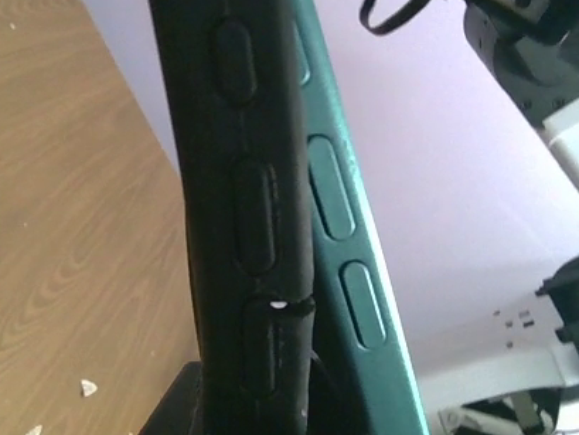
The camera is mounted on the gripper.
**Question:** whether the spot at pixel (99, 105) is farther from the viewer than the phone case at (237, 174)
If it isn't there, say "N/A".
**Answer:** yes

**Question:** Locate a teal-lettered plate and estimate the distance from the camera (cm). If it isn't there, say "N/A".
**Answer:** N/A

**Question:** closer to camera: the spot at pixel (128, 234) or the spot at pixel (31, 248)?
**Answer:** spot at pixel (31, 248)

